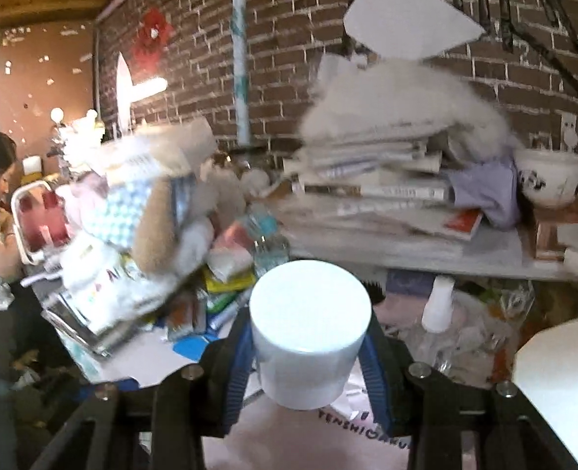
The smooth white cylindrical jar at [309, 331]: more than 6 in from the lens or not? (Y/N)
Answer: N.
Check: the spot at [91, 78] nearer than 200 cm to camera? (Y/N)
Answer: Y.
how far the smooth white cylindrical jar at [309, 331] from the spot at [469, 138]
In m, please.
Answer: Estimated: 0.456 m.
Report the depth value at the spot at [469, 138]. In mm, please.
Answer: I'd say 399 mm.
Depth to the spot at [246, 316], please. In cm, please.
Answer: I'd say 10.6 cm.
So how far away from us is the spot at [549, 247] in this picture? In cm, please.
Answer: The depth is 24.5 cm.
